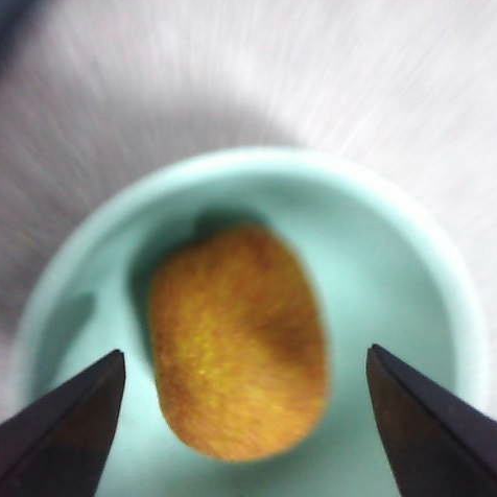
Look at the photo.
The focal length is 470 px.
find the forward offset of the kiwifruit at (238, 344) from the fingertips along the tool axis About 0.6 centimetres along the axis.
